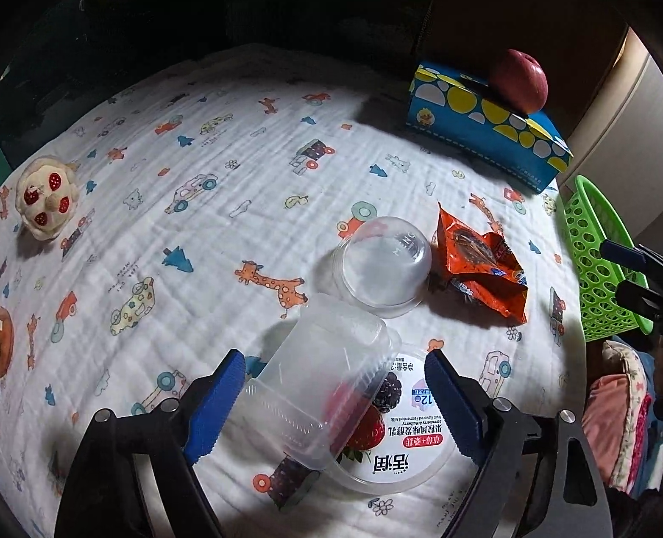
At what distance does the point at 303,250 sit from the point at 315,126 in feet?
0.56

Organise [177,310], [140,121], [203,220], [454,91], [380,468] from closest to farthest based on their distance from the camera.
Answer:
[380,468], [177,310], [203,220], [454,91], [140,121]

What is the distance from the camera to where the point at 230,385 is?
8.6cm

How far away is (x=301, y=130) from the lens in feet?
0.84

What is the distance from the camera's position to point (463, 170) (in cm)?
26.0

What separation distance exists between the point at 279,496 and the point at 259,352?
0.09 meters

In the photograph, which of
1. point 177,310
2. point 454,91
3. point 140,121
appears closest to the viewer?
point 177,310

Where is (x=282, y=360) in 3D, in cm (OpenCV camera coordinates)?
(-2.4, 4.4, 11.8)

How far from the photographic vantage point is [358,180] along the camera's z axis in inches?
8.86

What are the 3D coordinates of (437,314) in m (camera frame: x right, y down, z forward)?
(0.074, 0.031, 0.170)

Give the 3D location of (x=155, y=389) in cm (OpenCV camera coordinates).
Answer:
(-10.8, 7.2, 12.0)

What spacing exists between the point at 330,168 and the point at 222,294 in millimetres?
147

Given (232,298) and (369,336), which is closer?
(369,336)

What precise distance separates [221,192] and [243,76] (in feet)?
1.02

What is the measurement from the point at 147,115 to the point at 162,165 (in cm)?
16.8

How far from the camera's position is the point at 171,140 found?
234 mm

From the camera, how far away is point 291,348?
0.12m

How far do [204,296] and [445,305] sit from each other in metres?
0.17

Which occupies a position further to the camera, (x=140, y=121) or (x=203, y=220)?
(x=140, y=121)

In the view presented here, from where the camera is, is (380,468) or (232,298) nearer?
(380,468)

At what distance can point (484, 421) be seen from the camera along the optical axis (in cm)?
5.9

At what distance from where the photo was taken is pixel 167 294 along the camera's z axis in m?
0.15

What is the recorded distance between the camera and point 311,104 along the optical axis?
0.958ft
